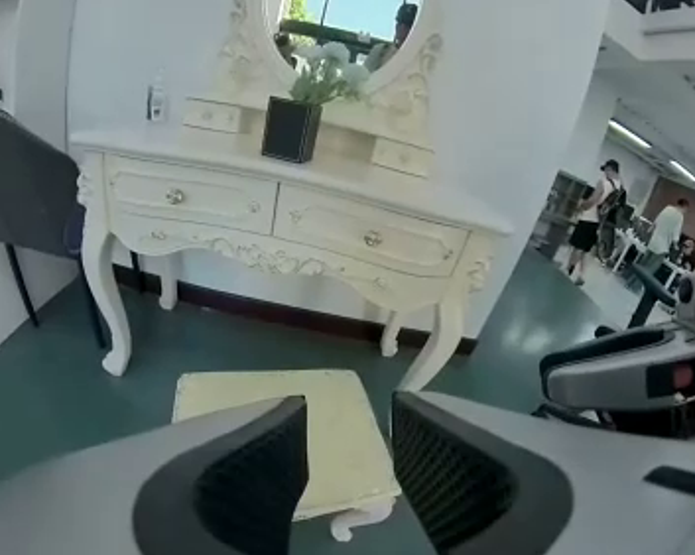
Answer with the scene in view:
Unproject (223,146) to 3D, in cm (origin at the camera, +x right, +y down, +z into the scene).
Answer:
(-26.5, -27.8, 57.1)

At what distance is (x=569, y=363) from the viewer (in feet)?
0.518

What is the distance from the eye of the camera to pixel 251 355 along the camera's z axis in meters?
1.079

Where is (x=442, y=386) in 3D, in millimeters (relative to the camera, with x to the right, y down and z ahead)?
(391, 457, 1183)

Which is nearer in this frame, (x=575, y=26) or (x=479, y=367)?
(x=575, y=26)

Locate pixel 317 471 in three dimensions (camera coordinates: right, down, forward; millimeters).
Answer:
(-44, 302, 422)

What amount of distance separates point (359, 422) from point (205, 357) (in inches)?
28.73

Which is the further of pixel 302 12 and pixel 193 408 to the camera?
pixel 302 12

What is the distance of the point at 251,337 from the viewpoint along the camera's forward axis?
1.148m

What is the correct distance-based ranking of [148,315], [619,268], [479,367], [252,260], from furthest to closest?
[619,268] → [479,367] → [148,315] → [252,260]

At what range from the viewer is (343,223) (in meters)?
0.577

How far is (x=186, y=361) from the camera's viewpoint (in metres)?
0.971

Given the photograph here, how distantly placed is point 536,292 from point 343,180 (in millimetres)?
2274

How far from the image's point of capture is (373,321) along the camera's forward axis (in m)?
1.259

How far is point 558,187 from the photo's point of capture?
3.257 m

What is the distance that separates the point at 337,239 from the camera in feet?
1.954

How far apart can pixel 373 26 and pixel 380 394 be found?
1230 millimetres

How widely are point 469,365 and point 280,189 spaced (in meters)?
1.192

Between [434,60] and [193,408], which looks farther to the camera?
[434,60]

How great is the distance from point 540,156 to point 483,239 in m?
0.613

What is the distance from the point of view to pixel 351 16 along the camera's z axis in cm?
69.3

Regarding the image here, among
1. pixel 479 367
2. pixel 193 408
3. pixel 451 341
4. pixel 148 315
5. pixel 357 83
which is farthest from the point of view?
pixel 479 367

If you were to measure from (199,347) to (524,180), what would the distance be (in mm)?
1340
